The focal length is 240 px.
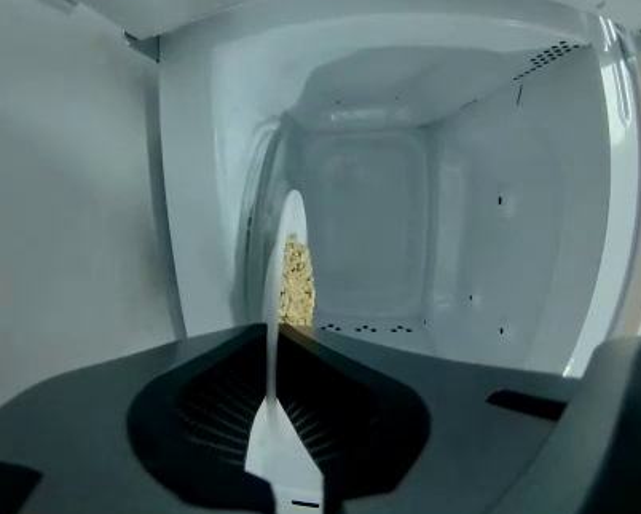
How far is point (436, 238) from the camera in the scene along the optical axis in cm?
32.6

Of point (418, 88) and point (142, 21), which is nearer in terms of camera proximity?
point (142, 21)

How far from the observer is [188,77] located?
0.07 m

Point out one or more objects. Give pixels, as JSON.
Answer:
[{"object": "plate", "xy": [275, 275]}]

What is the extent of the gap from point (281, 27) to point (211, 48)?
0.03m

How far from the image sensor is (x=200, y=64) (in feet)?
0.24

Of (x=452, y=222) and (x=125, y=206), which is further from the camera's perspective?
(x=452, y=222)

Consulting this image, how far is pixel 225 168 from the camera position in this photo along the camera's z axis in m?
0.10

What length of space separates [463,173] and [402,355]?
0.25 metres

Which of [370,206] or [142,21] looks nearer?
[142,21]

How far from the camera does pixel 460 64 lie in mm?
135

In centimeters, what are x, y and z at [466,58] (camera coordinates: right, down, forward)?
(10.8, -12.7, 12.4)

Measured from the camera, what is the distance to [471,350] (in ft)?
0.85

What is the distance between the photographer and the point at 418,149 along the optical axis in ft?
1.00

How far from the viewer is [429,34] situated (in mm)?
75

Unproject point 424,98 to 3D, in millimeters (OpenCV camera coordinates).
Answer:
(118, -160, 217)

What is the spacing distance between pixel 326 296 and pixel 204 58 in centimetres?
33.1

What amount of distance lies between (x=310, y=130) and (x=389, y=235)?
0.589ft
